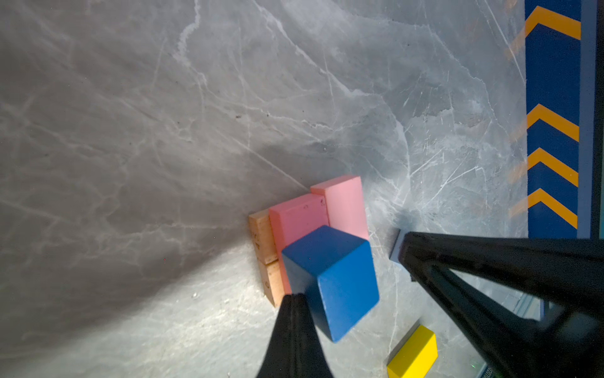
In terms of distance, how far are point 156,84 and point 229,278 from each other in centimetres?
10.1

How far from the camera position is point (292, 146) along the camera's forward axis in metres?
0.138

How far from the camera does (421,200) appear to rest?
0.719ft

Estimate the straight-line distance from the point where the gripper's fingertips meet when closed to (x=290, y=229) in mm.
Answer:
32

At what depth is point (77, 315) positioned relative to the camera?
0.293 feet

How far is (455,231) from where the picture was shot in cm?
26.2

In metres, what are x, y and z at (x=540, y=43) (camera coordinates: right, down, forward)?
(0.471, -0.252, 0.404)

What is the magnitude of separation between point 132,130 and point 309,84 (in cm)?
10.3

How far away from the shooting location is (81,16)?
85mm

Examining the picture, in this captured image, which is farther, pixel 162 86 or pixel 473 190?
pixel 473 190

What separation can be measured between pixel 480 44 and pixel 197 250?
38.9 centimetres

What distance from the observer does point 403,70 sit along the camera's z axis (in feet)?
0.635

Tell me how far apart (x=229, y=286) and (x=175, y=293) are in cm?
2.7

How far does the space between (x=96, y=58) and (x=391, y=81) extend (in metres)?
0.198

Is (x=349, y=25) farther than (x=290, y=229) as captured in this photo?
Yes

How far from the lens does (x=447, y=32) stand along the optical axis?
0.229 m

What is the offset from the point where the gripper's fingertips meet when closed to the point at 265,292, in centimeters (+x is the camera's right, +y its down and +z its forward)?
(-1.7, 1.1, 3.6)

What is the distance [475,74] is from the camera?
26.8 cm

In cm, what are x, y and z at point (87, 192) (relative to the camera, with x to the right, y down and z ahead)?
(-8.7, 0.3, 8.9)

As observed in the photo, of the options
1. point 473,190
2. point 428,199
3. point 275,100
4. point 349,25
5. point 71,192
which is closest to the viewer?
point 71,192

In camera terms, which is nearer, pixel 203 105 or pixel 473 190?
pixel 203 105

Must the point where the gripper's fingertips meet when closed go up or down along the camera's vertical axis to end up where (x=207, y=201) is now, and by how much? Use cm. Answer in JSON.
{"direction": "up", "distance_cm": 4.3}

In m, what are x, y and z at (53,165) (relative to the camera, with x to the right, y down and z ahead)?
(-0.095, -0.007, 0.084)

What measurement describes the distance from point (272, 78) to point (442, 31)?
0.215 m

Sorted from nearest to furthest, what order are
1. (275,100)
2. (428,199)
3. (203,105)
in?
(203,105) → (275,100) → (428,199)

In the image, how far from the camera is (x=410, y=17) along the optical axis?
7.68 inches

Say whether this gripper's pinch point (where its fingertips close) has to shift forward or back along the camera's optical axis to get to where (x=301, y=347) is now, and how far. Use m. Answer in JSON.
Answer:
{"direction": "back", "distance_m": 0.029}
